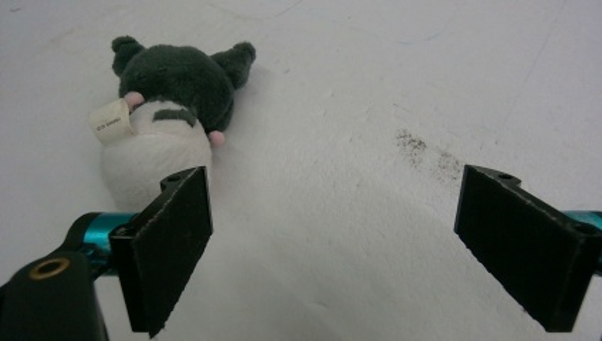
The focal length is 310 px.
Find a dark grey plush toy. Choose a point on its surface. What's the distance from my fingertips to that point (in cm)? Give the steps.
Where the fingertips would meet: at (324, 188), depth ≈ 11.2 cm
Dark grey plush toy: at (169, 73), depth ≈ 16.0 cm
Ahead = object depth - fingertip depth = 16.0 - 11.2 = 4.8 cm
Right of the fingertips ≈ -7.7 cm
Down from the fingertips ≈ -5.7 cm
Distance = √(ahead² + right² + down²) = √(4.8² + (-7.7)² + (-5.7)²) = 10.7 cm
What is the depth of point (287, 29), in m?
0.268
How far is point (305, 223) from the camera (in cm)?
16.4
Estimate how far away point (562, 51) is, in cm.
23.1
